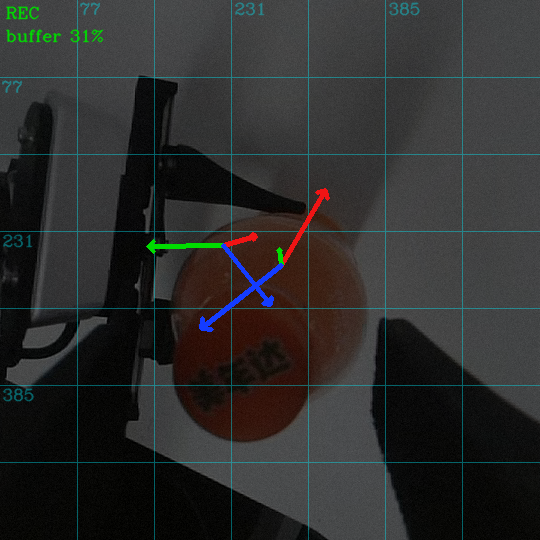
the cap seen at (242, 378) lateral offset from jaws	left: 2 mm
